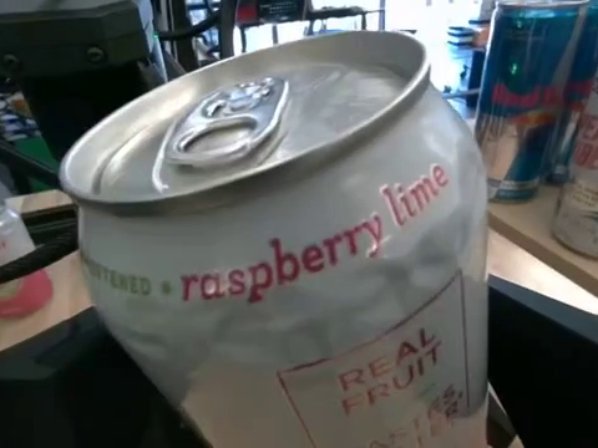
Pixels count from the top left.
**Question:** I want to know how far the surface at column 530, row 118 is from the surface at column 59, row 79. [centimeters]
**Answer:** 27.0

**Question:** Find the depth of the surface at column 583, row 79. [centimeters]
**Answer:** 26.3

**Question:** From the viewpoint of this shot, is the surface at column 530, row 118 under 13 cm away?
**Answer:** no

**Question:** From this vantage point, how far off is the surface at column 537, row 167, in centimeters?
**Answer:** 28.9

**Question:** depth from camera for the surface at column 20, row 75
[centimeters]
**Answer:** 13.8

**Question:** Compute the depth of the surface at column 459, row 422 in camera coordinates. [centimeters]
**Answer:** 7.7

